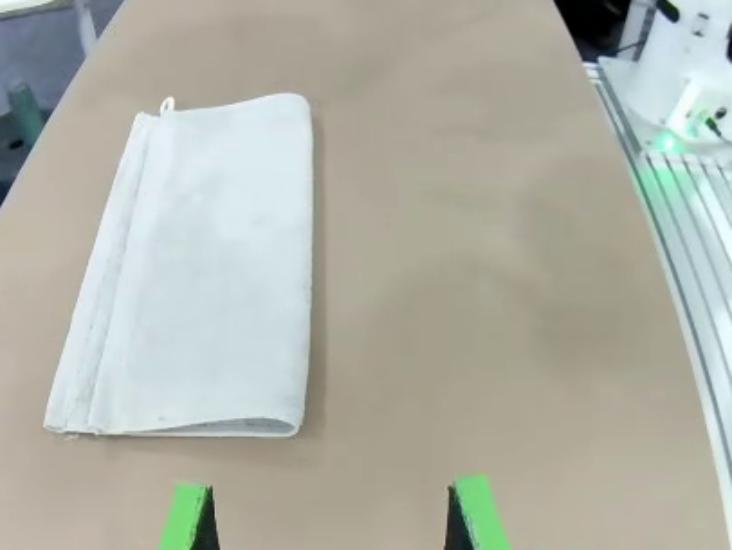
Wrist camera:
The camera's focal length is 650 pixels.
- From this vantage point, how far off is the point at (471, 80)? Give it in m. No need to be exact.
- About 0.69 m
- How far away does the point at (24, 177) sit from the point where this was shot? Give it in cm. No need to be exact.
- About 58 cm
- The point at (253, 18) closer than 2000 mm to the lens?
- Yes
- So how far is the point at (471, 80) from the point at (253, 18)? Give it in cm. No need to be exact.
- About 29 cm
